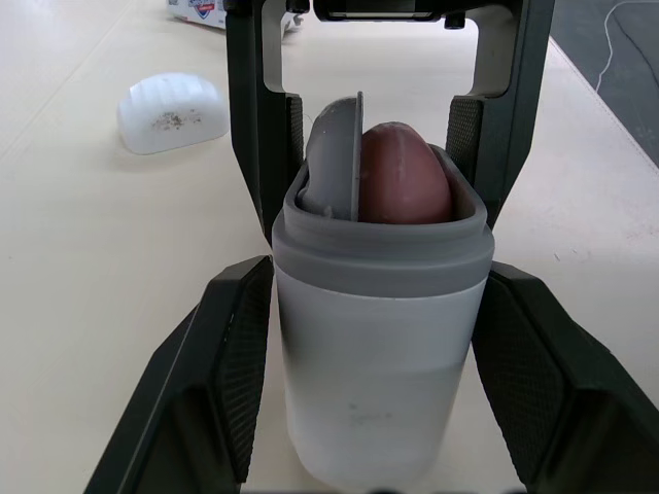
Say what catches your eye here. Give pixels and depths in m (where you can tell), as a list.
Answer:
- soap case (376,350): 0.074 m
- soap pack (201,11)
- pinkish-brown soap (402,169): 0.079 m

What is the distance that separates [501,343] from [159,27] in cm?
38.4

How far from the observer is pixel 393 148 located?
0.080 meters

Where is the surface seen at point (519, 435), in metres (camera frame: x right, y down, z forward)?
(0.034, 0.035, 0.072)

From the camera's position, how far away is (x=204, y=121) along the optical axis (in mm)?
236

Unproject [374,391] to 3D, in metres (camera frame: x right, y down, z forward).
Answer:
(0.008, 0.029, 0.079)

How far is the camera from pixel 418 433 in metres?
0.087

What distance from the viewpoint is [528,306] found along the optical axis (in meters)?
0.073

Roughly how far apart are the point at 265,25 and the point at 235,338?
0.075 meters

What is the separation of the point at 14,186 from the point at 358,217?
222mm

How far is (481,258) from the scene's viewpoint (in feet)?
0.236

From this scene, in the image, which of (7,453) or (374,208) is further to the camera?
(7,453)

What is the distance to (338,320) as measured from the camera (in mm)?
73

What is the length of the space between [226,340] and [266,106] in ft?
0.197

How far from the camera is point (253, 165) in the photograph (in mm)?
103

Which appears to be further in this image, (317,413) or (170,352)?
(317,413)

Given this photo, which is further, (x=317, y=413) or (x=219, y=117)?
(x=219, y=117)

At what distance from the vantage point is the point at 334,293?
0.071 metres
